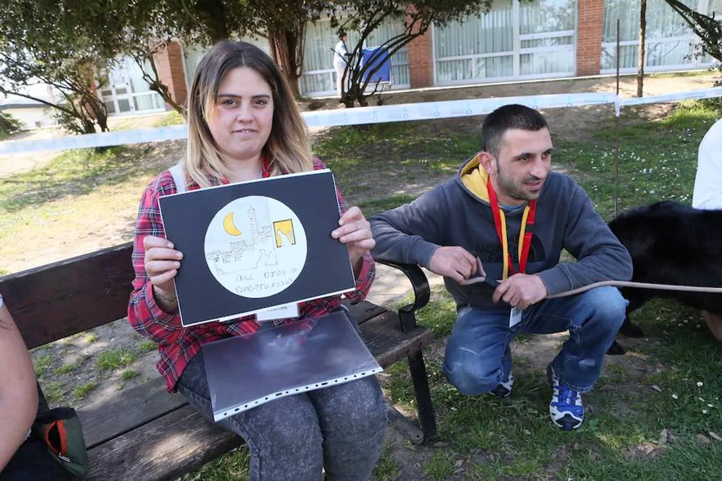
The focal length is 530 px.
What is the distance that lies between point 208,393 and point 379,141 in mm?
8708

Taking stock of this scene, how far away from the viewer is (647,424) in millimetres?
2510

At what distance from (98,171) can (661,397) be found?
11121 mm

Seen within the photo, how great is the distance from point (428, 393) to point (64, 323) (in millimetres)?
1627

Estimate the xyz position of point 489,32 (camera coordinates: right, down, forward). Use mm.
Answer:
(3858, -6258, 15852)

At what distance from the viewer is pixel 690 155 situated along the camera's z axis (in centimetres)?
702

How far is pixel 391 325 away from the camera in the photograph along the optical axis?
2459 millimetres

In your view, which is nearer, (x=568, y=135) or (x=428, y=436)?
(x=428, y=436)

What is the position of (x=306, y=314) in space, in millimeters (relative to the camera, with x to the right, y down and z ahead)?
(-214, 290, 2059)

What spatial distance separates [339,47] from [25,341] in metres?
14.1

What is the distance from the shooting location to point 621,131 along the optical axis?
895cm

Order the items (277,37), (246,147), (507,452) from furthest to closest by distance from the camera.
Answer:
(277,37) > (507,452) > (246,147)

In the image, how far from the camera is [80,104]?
12742 millimetres

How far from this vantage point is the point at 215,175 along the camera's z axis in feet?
6.31

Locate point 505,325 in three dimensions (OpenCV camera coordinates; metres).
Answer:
(0.69, 0.41, 2.53)

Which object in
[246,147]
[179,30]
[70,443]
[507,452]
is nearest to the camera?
[70,443]

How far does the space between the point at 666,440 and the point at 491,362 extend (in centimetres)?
88

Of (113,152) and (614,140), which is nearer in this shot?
(614,140)

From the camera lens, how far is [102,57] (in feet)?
26.7

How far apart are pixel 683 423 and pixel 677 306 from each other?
1.18m

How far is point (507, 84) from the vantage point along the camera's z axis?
14164mm

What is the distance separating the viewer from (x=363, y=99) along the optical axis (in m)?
11.0
